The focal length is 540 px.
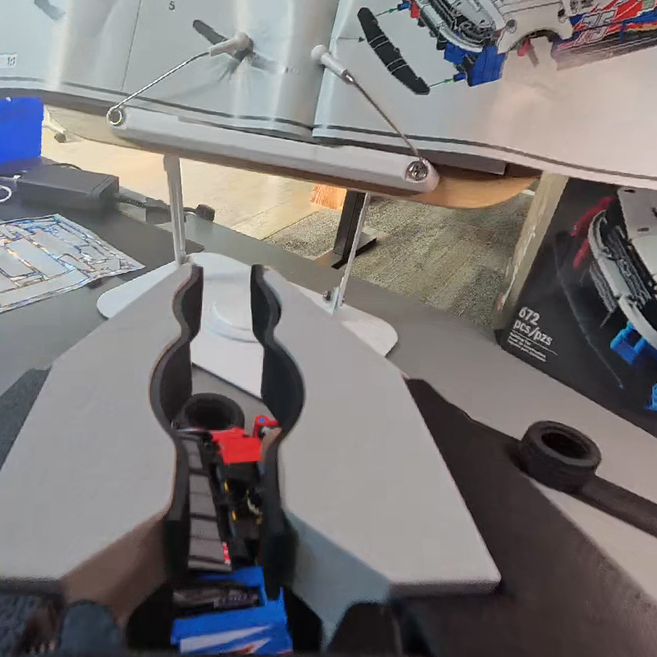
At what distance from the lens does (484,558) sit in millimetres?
71

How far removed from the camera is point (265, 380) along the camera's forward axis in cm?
11.2

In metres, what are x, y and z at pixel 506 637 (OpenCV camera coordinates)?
(0.018, 0.033, 0.063)

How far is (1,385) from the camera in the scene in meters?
0.33

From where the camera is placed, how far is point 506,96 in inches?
12.64

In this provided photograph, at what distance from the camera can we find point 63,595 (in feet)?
0.19

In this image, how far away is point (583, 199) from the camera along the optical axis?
0.43 metres

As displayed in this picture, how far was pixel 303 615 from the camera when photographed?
0.22 metres

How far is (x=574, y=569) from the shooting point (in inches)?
2.82

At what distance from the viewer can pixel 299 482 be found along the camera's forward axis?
0.08 metres
